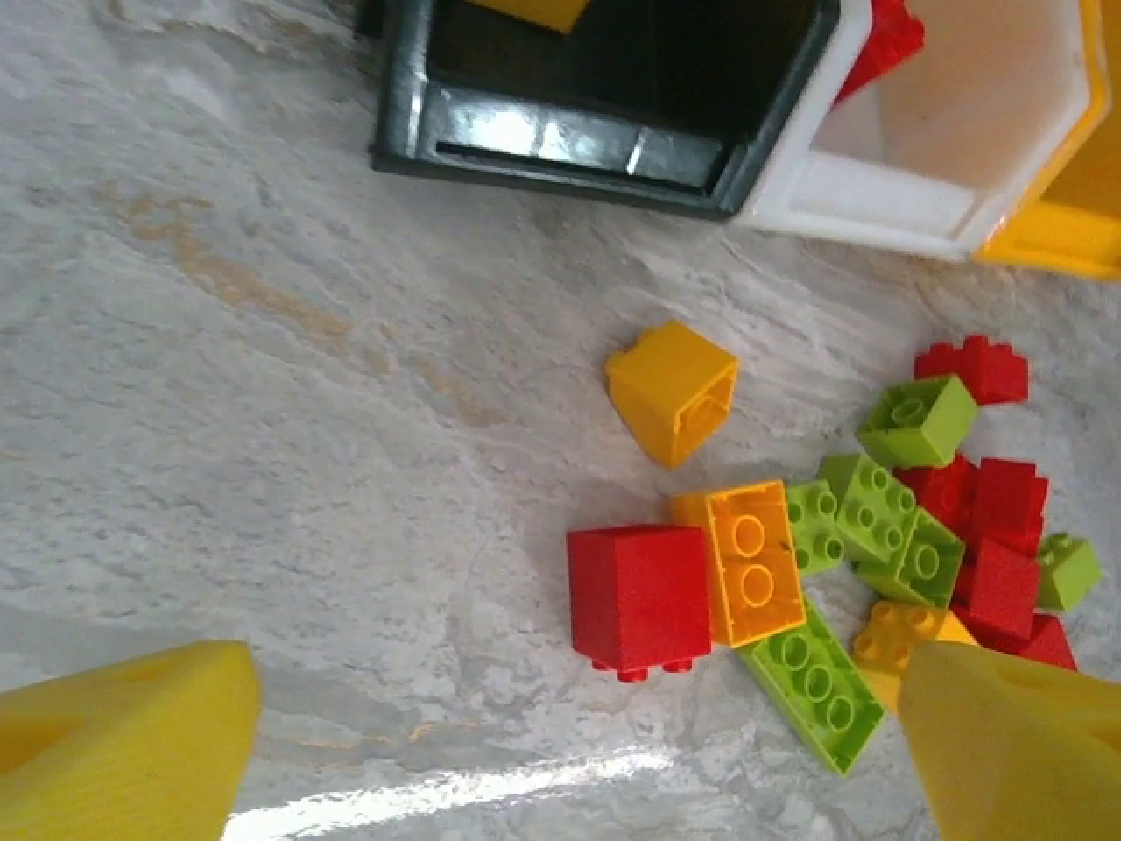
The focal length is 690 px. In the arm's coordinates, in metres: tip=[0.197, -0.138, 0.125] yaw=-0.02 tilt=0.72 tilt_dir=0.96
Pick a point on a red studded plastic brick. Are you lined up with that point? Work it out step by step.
Red studded plastic brick: at (636, 577)
Spot straight below the gripper: (399, 590)
Error right in the image ~ 0.062 m
Error up in the image ~ 0.004 m
Image right, in the arm's axes = (cos(yaw), sin(yaw)) = (cos(-0.02), sin(-0.02)) = (1.000, -0.020)
Image up, in the arm's axes = (-sin(yaw), cos(yaw)) = (0.020, 1.000)
Move = error right * image right + error up * image up = 0.062 * (1.000, -0.020) + 0.004 * (0.020, 1.000) = (0.062, 0.003) m
Goal = tip + move = (0.197, -0.138) + (0.062, 0.003) = (0.259, -0.135) m
Length of the move = sqrt(0.062**2 + 0.003**2) = 0.062 m
Lined up (within 0.02 m)? 0.062 >= 0.02, so no
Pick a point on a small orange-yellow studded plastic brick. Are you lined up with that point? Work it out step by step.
Small orange-yellow studded plastic brick: at (671, 386)
Spot straight below the gripper: (399, 590)
Error right in the image ~ 0.079 m
Error up in the image ~ 0.063 m
Image right, in the arm's axes = (cos(yaw), sin(yaw)) = (cos(-0.02), sin(-0.02)) = (1.000, -0.020)
Image up, in the arm's axes = (-sin(yaw), cos(yaw)) = (0.020, 1.000)
Move = error right * image right + error up * image up = 0.079 * (1.000, -0.020) + 0.063 * (0.020, 1.000) = (0.080, 0.061) m
Goal = tip + move = (0.197, -0.138) + (0.080, 0.061) = (0.277, -0.077) m
Length of the move = sqrt(0.080**2 + 0.061**2) = 0.101 m
Lined up (within 0.02 m)? 0.101 >= 0.02, so no
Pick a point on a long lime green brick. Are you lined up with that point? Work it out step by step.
Long lime green brick: at (808, 673)
Spot straight below the gripper: (399, 590)
Error right in the image ~ 0.145 m
Error up in the image ~ -0.034 m
Image right, in the arm's axes = (cos(yaw), sin(yaw)) = (cos(-0.02), sin(-0.02)) = (1.000, -0.020)
Image up, in the arm's axes = (-sin(yaw), cos(yaw)) = (0.020, 1.000)
Move = error right * image right + error up * image up = 0.145 * (1.000, -0.020) + (-0.034) * (0.020, 1.000) = (0.144, -0.037) m
Goal = tip + move = (0.197, -0.138) + (0.144, -0.037) = (0.341, -0.175) m
Length of the move = sqrt(0.144**2 + (-0.037)**2) = 0.149 m
Lined up (within 0.02 m)? 0.149 >= 0.02, so no
